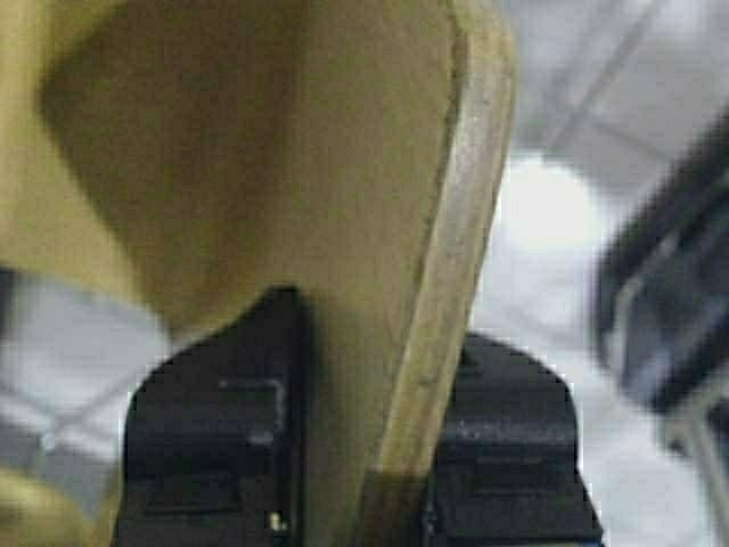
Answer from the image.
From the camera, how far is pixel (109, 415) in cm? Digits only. 116.8
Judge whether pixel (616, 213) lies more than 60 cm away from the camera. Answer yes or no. Yes.
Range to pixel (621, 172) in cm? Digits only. 89.5
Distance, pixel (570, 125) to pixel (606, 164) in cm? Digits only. 7.0
